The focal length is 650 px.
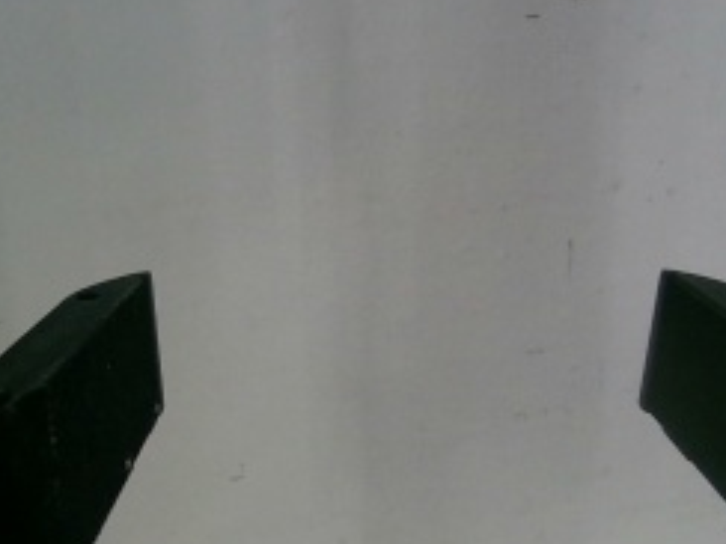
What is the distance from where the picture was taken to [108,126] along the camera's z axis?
21.9cm

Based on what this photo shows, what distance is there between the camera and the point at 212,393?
0.245 metres

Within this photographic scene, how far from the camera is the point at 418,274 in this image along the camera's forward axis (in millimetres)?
241

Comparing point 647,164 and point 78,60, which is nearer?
point 78,60

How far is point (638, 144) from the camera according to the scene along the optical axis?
0.782ft

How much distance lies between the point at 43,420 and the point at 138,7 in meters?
0.183

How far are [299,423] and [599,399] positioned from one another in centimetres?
12.0

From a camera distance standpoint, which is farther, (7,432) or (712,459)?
(712,459)

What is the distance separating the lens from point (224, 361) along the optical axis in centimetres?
24.2

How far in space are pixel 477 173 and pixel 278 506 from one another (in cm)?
15.2

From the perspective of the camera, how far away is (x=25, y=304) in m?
0.231

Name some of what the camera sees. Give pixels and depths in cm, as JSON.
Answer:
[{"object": "sheet", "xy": [385, 215], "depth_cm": 23.5}]

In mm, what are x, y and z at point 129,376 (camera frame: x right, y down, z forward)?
(-33, 15, 89)

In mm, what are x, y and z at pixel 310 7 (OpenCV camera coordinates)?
(-18, -89, 217)

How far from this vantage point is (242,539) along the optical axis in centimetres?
26.0

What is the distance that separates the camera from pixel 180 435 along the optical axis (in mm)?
247

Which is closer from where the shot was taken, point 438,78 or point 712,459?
point 712,459

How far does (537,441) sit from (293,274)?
0.393 ft
